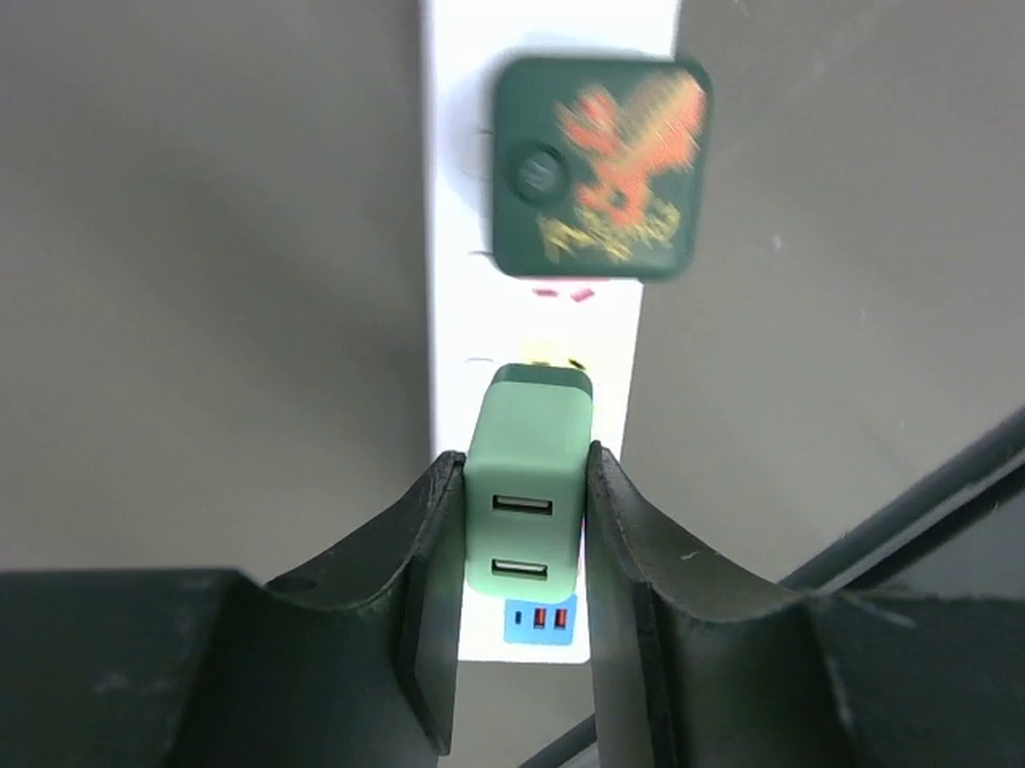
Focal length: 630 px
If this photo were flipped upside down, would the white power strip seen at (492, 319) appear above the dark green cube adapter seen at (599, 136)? yes
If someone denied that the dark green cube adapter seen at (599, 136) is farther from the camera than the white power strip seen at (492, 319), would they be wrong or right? right
